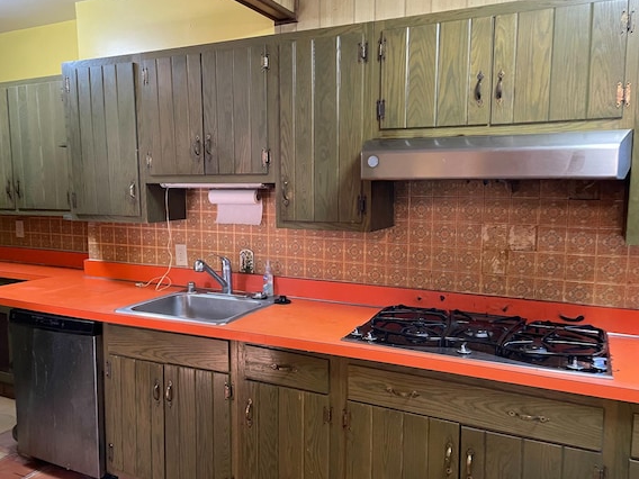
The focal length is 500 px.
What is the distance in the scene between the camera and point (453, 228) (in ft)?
7.69

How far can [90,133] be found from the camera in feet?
9.33

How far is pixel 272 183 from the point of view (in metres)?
2.48

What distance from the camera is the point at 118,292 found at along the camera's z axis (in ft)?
9.43

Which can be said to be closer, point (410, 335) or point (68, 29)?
point (410, 335)

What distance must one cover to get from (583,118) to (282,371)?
4.92 feet

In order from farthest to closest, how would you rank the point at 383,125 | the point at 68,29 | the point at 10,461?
the point at 68,29, the point at 10,461, the point at 383,125

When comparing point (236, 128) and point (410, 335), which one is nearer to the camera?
point (410, 335)

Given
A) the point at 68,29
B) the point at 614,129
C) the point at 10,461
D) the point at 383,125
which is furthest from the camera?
the point at 68,29

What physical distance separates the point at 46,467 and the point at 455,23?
3052 mm

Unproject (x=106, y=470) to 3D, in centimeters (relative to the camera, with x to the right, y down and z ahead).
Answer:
(-110, 119, 257)

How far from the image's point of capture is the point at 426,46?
2050 mm

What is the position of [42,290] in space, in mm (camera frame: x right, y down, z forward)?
(-1602, 296, 2895)

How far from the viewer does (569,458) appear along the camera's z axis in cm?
165

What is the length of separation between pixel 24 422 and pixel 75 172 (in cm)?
142

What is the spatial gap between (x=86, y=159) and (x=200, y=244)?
81 centimetres

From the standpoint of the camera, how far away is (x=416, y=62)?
6.81 ft

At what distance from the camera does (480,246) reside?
2297 millimetres

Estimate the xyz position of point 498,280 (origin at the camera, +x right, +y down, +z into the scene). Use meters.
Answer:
(0.81, 0.19, 2.28)

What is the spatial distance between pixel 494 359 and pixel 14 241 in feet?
12.6

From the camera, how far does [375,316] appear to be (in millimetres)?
2262

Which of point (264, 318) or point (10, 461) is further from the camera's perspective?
point (10, 461)

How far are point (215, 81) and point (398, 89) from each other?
938mm
